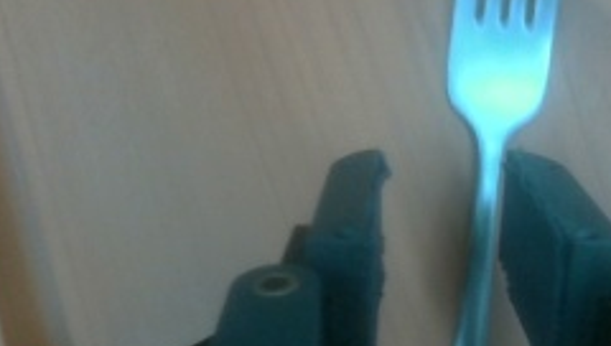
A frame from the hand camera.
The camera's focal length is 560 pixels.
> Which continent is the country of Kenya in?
Kenya is in Africa.
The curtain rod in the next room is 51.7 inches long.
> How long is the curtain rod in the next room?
51.7 inches
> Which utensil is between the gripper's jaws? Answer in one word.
Fork
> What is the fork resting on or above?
The fork is over a light brown surface that looks like wood.
> Work out how far the spot at (171, 41) is from the camera's viewpoint. Roughly is fine.
Depth: 157mm.
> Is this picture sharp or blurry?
The picture is rather blurry, with soft edges throughout.
